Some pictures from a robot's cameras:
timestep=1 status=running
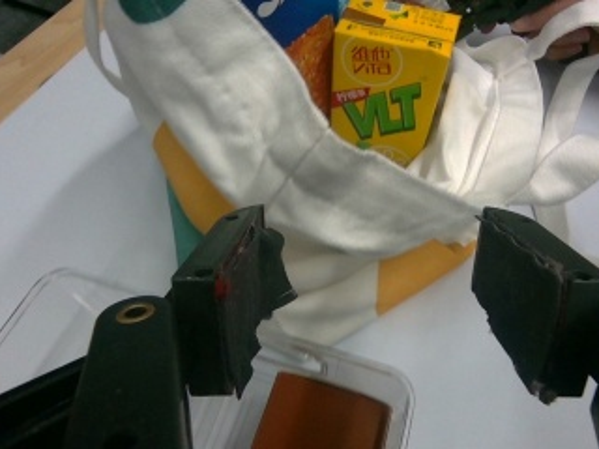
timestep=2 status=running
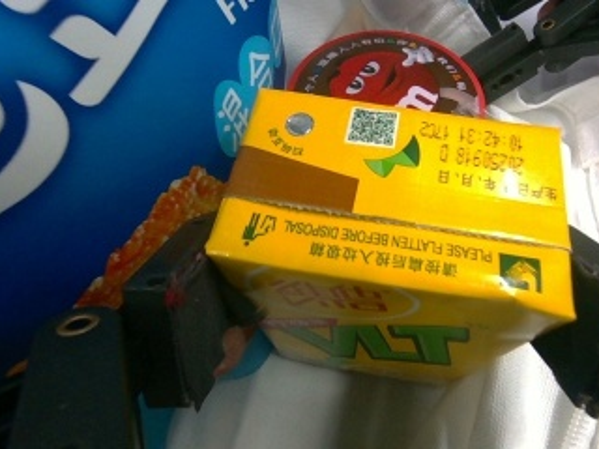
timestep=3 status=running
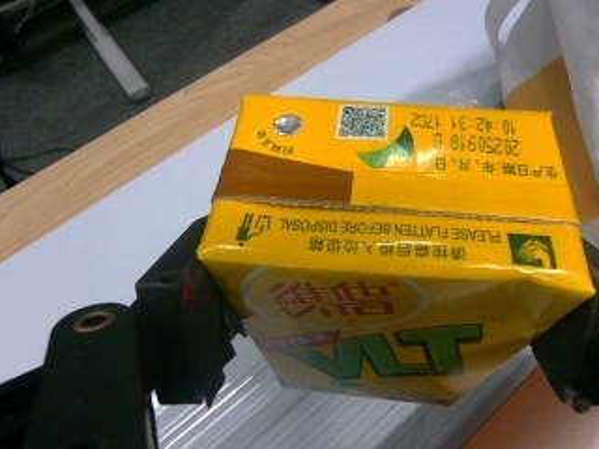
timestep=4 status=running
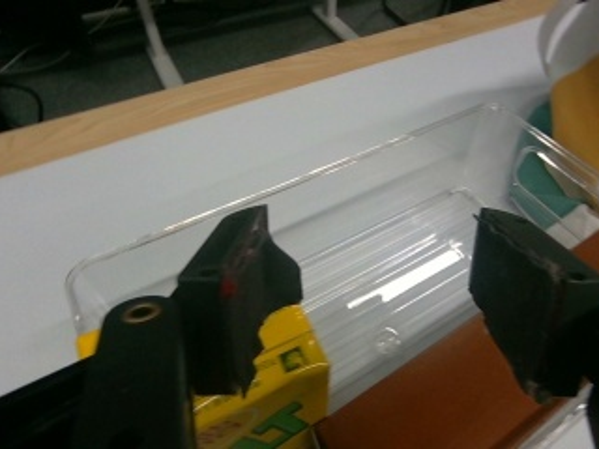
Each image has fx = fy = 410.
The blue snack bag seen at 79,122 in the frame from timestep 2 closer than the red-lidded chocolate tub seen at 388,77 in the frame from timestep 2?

yes

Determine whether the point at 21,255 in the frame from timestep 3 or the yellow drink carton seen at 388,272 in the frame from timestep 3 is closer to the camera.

the yellow drink carton seen at 388,272 in the frame from timestep 3

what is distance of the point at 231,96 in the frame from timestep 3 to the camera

402 millimetres

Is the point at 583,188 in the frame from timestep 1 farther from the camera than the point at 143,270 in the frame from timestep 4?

no

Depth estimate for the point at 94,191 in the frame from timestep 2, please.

69 millimetres

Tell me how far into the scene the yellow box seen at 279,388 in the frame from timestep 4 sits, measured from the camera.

114 millimetres

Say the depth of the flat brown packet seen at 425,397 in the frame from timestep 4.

157 millimetres

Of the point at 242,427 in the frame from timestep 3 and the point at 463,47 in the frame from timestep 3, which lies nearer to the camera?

the point at 242,427 in the frame from timestep 3

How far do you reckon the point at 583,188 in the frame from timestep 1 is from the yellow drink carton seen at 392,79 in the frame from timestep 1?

114 millimetres

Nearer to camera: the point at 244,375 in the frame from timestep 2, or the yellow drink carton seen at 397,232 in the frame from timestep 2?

the yellow drink carton seen at 397,232 in the frame from timestep 2

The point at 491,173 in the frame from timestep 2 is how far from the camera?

66 millimetres

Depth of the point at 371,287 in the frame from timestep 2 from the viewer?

63 millimetres

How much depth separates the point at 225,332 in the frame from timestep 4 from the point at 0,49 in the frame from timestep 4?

1638 millimetres

